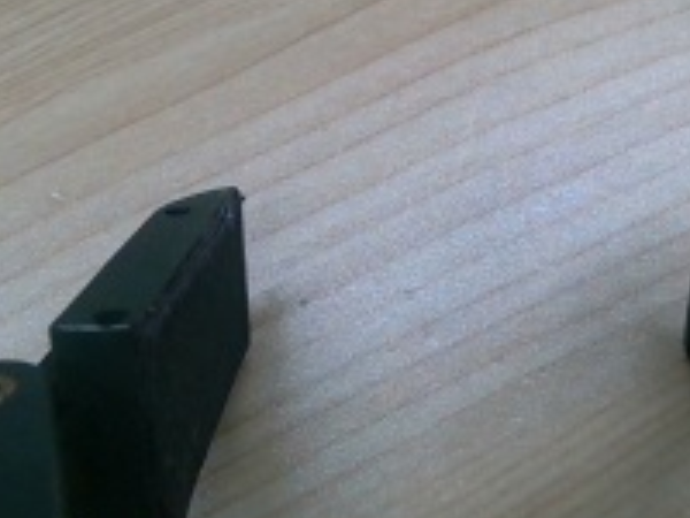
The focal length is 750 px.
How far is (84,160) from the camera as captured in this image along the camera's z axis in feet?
0.411

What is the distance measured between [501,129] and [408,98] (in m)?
0.017

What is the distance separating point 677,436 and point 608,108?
0.181ft

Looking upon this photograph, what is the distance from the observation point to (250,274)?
116 millimetres

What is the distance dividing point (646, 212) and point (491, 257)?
0.087 feet

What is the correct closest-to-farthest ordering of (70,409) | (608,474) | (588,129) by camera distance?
(70,409) < (608,474) < (588,129)

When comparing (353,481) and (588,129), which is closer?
(353,481)

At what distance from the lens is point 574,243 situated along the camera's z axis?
0.114 m

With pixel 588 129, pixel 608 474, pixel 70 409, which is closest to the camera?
pixel 70 409

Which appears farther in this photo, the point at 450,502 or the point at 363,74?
the point at 363,74

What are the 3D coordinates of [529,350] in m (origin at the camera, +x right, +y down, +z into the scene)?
(0.027, 0.013, 0.108)

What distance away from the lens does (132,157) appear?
0.125m

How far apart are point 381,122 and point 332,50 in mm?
18

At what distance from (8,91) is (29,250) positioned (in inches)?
1.28

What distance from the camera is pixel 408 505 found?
0.328ft

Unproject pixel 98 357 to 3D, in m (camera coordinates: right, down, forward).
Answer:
(-0.021, 0.008, 0.065)

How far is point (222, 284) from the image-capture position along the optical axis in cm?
8.5

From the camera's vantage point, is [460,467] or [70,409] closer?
[70,409]

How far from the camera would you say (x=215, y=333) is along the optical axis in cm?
8.3

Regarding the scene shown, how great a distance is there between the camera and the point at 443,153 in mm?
122

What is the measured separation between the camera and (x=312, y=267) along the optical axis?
0.115 meters

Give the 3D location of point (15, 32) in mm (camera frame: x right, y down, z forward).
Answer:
(-60, -41, 138)
